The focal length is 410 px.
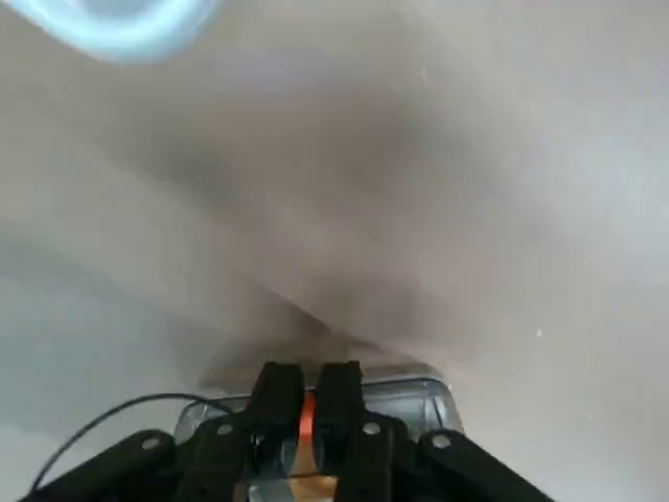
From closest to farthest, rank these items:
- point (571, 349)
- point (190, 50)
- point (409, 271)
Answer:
1. point (190, 50)
2. point (409, 271)
3. point (571, 349)

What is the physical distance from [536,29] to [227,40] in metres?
0.089

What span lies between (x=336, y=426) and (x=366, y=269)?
67 millimetres

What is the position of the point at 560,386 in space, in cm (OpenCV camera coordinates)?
(11.5, 6.7, 20.6)

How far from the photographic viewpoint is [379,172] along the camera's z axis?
0.138m

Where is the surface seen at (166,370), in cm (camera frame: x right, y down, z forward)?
(-7.9, 5.4, 18.7)

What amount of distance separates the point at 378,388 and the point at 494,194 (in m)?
0.104

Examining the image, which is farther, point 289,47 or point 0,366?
point 0,366

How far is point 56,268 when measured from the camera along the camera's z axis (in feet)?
0.504

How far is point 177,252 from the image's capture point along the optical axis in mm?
152

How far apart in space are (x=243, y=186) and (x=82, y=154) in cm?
5.2

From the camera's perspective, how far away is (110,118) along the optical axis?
12.5 cm

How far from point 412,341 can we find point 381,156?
0.089 m

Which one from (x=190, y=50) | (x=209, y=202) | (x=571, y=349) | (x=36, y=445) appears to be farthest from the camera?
(x=36, y=445)

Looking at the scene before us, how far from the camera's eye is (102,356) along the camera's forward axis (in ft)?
0.591

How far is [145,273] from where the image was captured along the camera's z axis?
0.157 meters

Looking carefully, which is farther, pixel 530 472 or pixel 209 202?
pixel 530 472

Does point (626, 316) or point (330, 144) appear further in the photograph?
point (626, 316)

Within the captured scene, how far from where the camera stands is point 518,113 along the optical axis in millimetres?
129

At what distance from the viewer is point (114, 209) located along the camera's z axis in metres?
0.142

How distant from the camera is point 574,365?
0.198 meters

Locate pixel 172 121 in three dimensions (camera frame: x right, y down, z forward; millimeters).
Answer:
(-52, -42, 126)

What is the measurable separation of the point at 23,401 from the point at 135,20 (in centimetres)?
18.6
